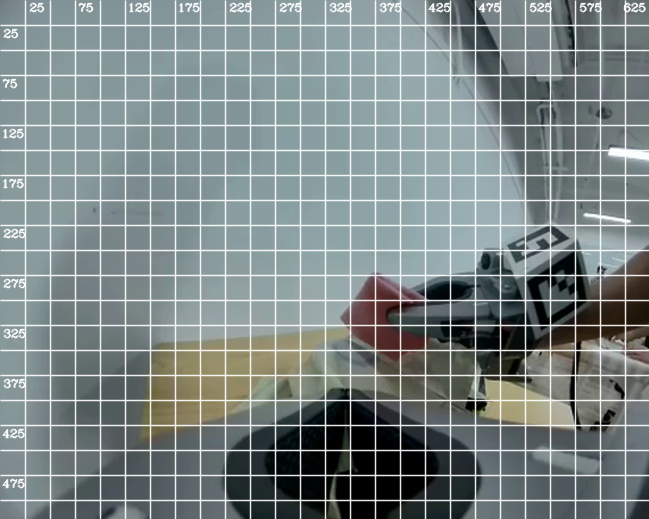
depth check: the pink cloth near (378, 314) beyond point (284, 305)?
No
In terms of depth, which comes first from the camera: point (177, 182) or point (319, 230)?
Point (177, 182)
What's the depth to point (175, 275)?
37.0 cm
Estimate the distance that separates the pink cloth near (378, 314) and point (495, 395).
32.6 cm
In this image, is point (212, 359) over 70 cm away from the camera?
No
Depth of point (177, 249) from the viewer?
37.0 cm
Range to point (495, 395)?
27.0 cm
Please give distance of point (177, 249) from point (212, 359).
21.5 cm
